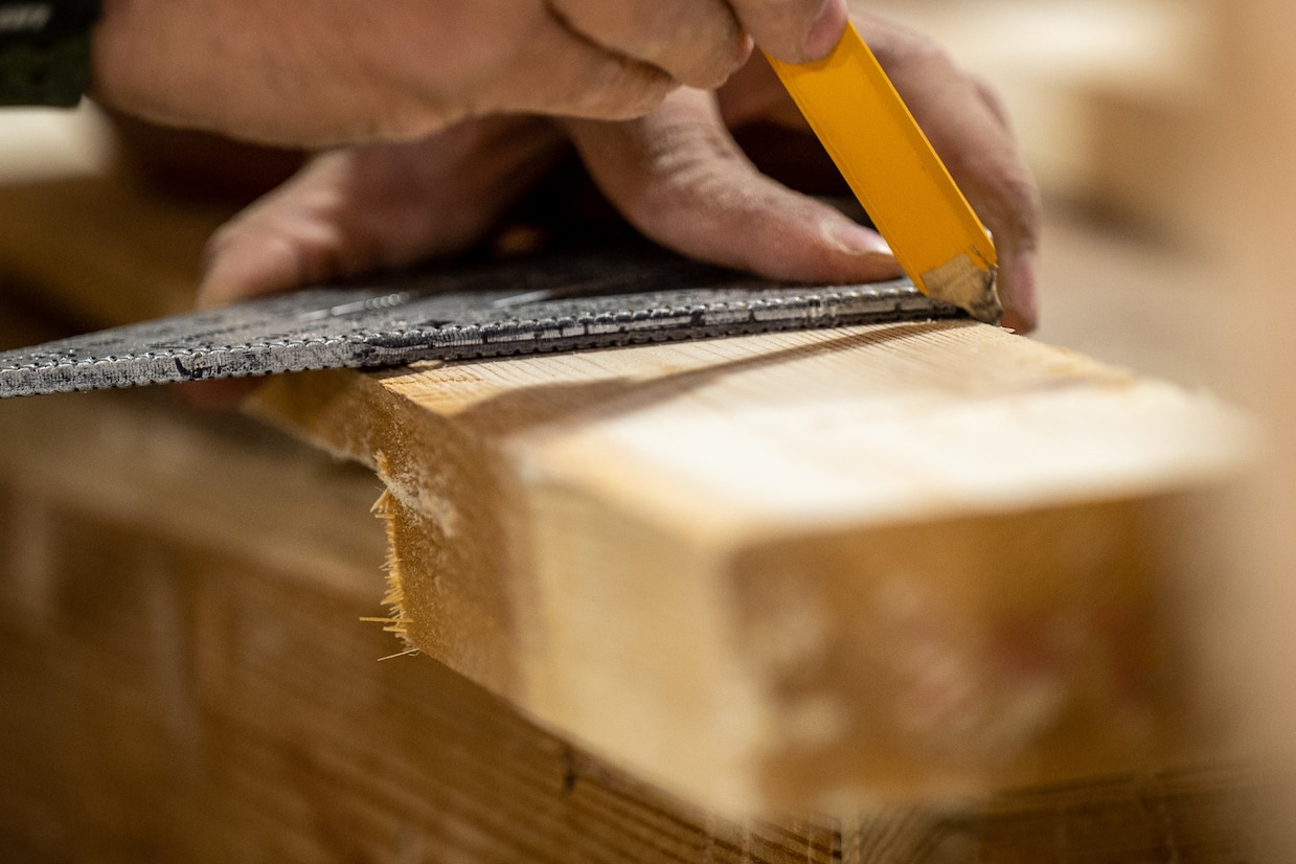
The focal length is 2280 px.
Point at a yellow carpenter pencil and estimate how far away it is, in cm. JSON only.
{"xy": [895, 175], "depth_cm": 32.5}
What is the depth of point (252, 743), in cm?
39.9
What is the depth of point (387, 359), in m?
0.309
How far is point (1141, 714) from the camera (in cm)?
24.6
